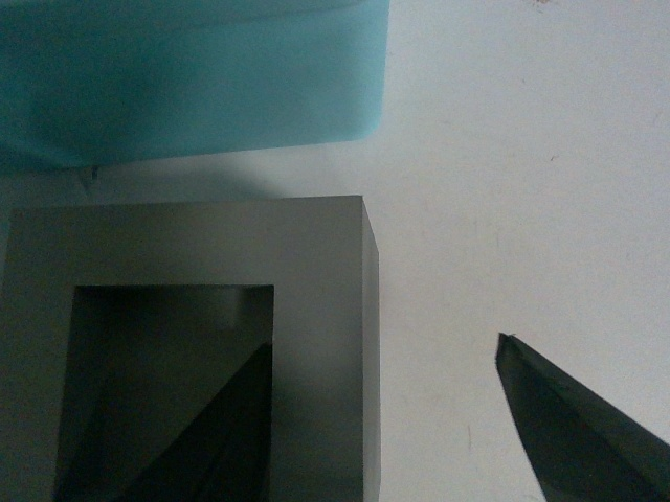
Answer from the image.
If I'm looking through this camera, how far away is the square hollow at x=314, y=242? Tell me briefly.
Seen from the camera, the square hollow at x=314, y=242 lies at a depth of 9.5 centimeters.
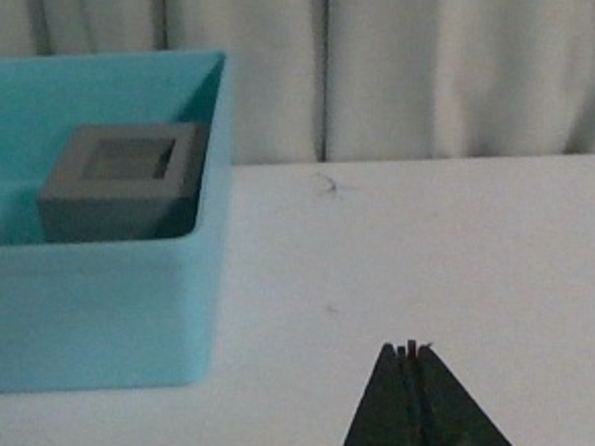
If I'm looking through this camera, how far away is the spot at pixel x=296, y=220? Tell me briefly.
Seen from the camera, the spot at pixel x=296, y=220 lies at a depth of 57.6 centimeters.
